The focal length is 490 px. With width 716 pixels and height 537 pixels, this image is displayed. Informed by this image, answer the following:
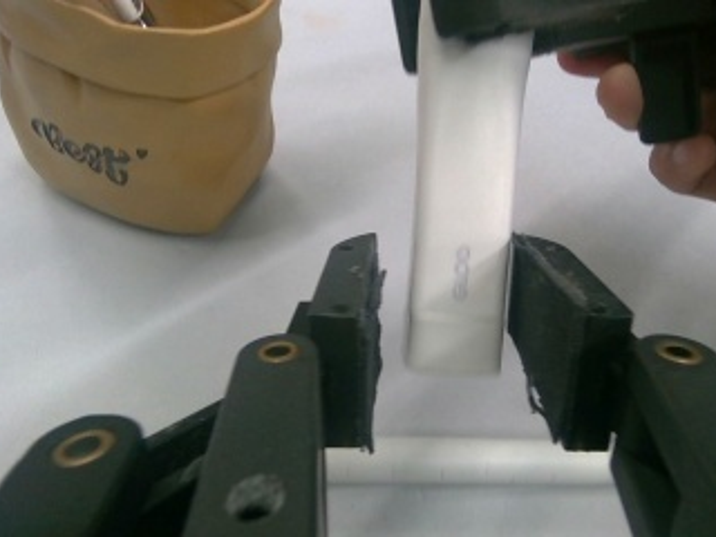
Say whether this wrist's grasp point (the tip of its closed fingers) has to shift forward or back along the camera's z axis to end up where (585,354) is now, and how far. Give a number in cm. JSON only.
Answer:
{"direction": "back", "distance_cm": 3.9}

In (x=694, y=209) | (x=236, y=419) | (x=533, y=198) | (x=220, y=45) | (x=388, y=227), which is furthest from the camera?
(x=694, y=209)

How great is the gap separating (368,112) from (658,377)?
214mm

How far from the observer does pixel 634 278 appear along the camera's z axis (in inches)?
8.34

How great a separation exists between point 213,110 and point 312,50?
0.156 m

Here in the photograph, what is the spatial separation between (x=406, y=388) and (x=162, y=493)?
10.3cm

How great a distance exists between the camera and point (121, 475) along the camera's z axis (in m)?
0.057

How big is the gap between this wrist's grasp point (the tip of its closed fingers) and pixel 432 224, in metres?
0.014

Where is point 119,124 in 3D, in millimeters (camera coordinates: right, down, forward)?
(-66, -40, 140)

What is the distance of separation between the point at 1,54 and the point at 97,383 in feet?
0.316

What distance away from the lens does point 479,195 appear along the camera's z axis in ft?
0.333

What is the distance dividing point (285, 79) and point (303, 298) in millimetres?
137

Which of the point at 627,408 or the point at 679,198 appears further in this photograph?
the point at 679,198

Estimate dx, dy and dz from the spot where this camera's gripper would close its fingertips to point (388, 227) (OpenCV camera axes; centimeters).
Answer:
(-0.6, -1.9, 9.3)

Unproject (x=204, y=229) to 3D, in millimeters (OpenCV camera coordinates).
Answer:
(-54, -14, 176)

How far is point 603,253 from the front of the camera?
0.714ft

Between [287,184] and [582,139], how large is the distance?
0.182 m

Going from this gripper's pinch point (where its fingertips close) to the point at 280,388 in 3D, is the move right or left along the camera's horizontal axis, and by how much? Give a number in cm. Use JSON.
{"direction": "left", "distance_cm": 2.9}

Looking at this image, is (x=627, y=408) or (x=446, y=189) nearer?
(x=627, y=408)

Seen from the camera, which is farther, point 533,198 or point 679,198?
point 679,198

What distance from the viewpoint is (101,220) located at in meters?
0.179

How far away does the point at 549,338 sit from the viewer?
8.1 centimetres

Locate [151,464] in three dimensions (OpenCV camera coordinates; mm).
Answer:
(-27, 26, 65)

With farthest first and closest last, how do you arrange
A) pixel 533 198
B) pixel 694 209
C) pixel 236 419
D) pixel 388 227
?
pixel 694 209
pixel 533 198
pixel 388 227
pixel 236 419

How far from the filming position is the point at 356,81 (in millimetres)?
267

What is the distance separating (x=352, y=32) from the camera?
11.79 inches

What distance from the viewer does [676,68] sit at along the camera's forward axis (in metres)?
0.132
